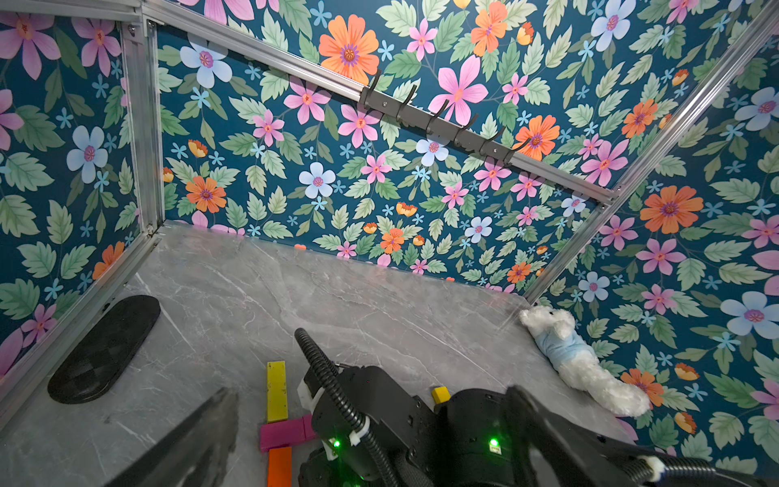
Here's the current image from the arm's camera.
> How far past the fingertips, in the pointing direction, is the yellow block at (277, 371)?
9.9 in or so.
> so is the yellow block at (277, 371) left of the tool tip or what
yes
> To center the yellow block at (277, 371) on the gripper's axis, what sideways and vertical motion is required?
Shift 6.4 in left and 11.4 in down.
